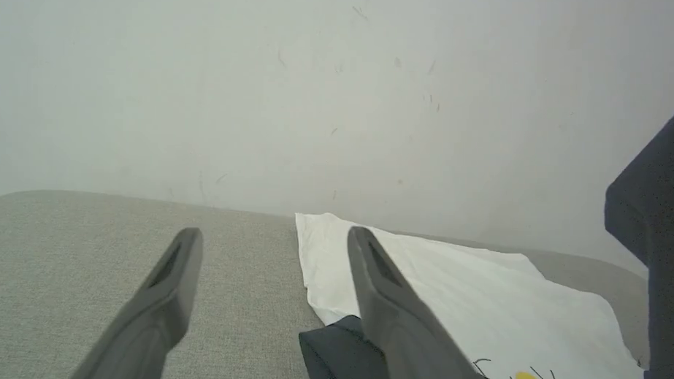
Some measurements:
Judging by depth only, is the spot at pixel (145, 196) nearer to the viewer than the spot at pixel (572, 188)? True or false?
true
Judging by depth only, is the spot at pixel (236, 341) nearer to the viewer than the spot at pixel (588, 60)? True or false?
true
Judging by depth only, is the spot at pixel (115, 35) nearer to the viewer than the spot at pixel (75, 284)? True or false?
false
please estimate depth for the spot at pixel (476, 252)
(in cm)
approx. 58.1 cm
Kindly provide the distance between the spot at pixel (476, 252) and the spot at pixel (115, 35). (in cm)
approx. 66.6 cm
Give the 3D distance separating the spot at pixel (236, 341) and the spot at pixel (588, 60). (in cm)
approx. 75.8 cm
